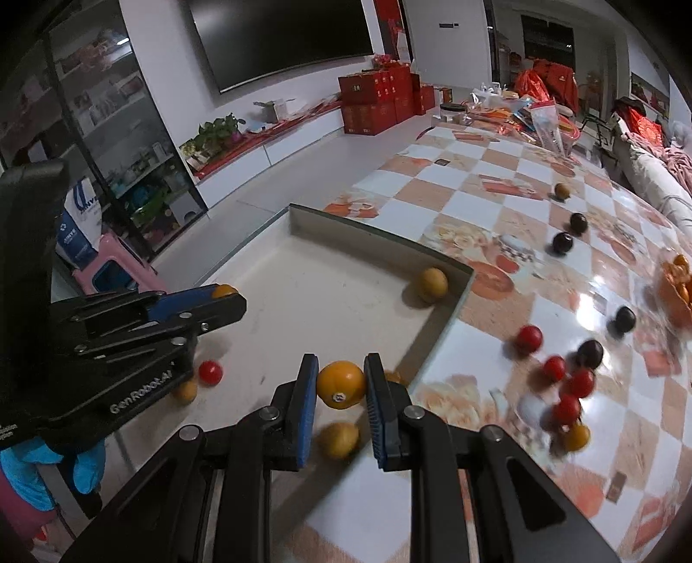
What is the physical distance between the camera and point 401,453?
2.61 inches

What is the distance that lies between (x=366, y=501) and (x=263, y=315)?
17.2 centimetres

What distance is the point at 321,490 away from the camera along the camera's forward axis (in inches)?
5.26

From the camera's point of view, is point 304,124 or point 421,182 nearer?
point 421,182

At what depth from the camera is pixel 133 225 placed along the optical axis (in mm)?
1159

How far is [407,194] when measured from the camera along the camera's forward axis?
1.031ft

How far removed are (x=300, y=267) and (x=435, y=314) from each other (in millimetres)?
135

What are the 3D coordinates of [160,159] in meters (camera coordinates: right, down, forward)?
(-1.024, -0.785, 1.117)

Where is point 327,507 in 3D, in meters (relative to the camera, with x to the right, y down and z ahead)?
(-0.008, 0.133, 0.129)

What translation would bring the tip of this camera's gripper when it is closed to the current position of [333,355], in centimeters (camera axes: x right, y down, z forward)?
(-0.5, 0.7, 6.5)

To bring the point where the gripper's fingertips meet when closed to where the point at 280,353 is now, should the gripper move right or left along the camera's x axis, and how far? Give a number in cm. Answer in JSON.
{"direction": "left", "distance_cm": 4.8}

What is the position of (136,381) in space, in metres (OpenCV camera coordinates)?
(-0.076, 0.032, 0.074)

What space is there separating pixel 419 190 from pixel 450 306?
7.40 inches

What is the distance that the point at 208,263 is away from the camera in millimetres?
1232

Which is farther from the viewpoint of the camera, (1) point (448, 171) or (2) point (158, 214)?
(2) point (158, 214)

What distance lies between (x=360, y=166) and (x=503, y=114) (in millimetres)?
1036

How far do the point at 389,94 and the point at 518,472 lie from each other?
2.454 m

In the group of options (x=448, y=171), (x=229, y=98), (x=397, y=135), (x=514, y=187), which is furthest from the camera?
(x=397, y=135)

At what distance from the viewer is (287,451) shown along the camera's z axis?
2.63 inches

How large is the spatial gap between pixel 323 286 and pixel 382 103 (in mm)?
2202

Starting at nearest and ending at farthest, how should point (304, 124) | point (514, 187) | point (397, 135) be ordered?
1. point (514, 187)
2. point (304, 124)
3. point (397, 135)

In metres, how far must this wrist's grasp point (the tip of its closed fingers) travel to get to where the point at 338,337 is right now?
0.074

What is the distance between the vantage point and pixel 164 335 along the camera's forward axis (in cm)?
10.5

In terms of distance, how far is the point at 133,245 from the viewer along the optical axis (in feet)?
3.917

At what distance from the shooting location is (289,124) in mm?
1584

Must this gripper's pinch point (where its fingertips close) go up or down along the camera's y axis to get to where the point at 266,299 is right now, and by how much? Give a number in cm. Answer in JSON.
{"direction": "up", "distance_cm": 3.3}

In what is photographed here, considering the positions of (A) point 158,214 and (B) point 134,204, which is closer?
(B) point 134,204
